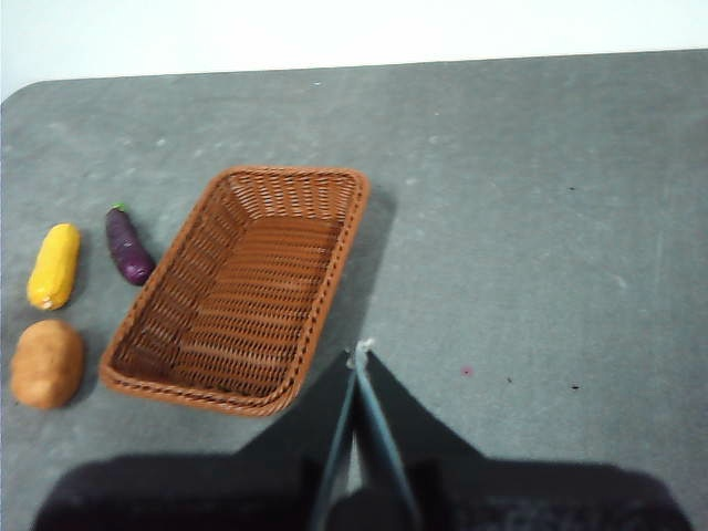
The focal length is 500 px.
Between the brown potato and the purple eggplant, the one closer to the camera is the brown potato.
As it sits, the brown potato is 52mm tall.
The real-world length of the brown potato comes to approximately 86mm.
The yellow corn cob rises 34mm from the work surface.
